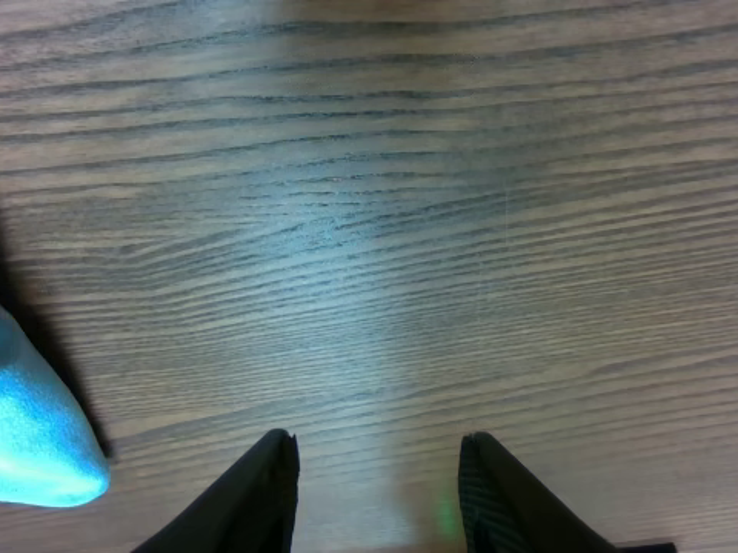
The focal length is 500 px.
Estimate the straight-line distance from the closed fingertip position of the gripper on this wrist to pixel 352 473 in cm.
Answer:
17.9

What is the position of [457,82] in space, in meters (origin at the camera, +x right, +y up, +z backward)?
(0.024, 0.052, -0.133)

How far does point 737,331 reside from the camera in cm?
20.0

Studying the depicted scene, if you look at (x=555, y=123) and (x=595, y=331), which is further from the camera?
(x=595, y=331)

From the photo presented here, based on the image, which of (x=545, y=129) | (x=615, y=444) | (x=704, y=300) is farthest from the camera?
(x=615, y=444)

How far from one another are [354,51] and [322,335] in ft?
0.346

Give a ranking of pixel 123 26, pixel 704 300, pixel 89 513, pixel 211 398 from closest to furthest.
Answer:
1. pixel 123 26
2. pixel 704 300
3. pixel 211 398
4. pixel 89 513

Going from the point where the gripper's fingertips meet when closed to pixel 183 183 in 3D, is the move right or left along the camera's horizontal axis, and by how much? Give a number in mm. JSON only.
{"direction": "left", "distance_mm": 57}

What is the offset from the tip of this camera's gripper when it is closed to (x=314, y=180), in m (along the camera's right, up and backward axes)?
(-0.018, 0.063, -0.056)

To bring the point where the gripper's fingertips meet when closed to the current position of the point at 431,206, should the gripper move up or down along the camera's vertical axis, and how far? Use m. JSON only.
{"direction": "up", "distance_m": 0.057}

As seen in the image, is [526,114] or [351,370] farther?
[351,370]

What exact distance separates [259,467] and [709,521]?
14.06 inches

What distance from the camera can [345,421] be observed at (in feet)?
0.755

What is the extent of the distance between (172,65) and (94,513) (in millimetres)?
261

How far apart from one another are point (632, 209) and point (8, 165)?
7.55 inches

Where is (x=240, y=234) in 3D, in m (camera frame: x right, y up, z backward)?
(-0.042, 0.014, -0.163)

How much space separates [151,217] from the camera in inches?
6.19

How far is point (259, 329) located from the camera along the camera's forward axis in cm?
19.0

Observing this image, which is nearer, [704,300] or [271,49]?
[271,49]

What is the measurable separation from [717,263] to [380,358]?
5.10 inches

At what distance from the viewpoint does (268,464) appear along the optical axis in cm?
7.6

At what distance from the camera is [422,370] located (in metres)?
0.209

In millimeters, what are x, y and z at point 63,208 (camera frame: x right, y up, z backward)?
(-94, 21, -154)

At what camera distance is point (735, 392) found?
22.6 cm

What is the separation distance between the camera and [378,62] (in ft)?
0.424

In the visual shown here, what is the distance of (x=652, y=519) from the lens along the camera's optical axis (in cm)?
30.8

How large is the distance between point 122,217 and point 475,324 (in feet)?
0.425
